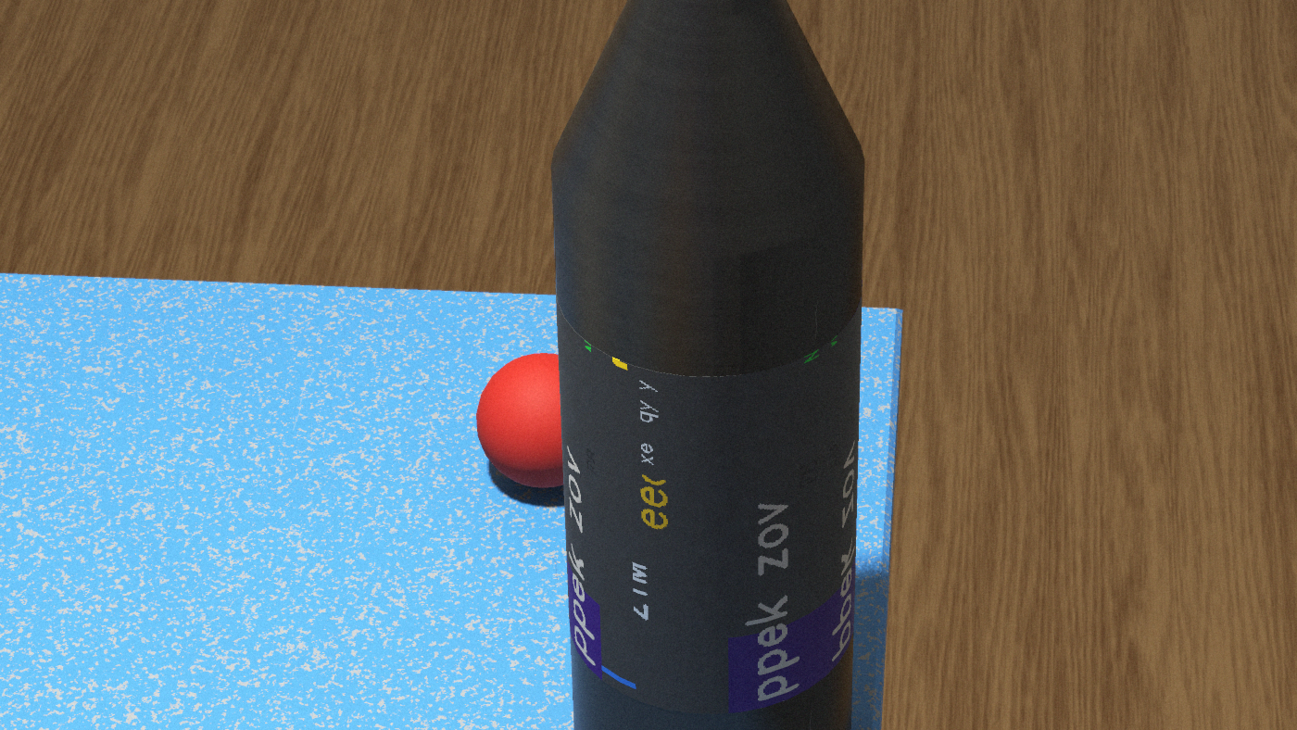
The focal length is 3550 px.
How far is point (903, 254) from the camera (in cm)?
240.7
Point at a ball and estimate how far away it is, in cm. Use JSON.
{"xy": [523, 421], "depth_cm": 102.8}
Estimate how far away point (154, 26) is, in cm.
265.5
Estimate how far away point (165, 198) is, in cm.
247.5
